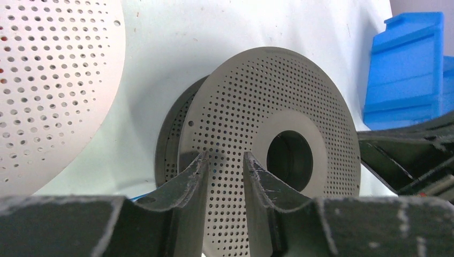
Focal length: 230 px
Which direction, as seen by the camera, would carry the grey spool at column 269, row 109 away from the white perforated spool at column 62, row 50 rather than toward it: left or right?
Right

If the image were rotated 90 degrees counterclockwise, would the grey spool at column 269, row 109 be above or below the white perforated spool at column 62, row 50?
Above

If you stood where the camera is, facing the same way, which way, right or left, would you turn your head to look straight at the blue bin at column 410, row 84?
Right

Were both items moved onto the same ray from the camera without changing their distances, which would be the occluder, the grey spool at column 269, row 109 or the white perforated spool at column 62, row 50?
The white perforated spool

